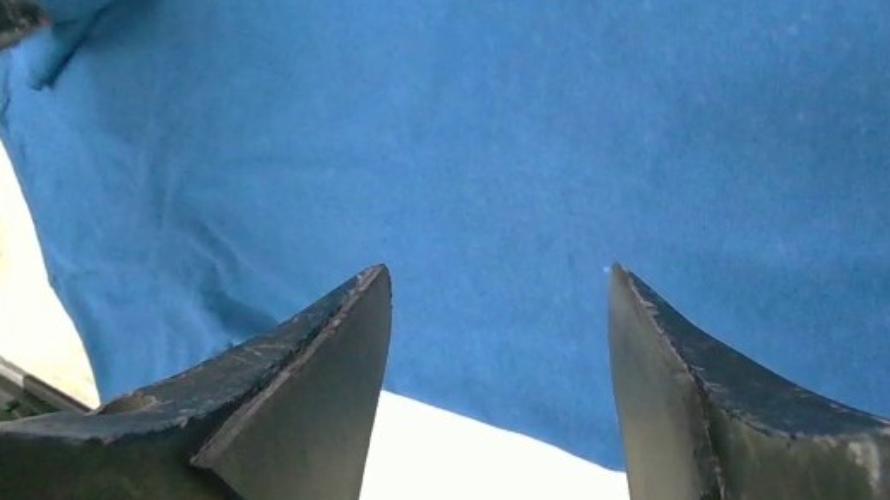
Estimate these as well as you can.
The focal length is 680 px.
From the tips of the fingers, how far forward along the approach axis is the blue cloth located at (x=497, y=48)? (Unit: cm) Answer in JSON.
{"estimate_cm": 12.0}

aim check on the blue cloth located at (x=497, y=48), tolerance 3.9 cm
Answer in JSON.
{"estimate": true}

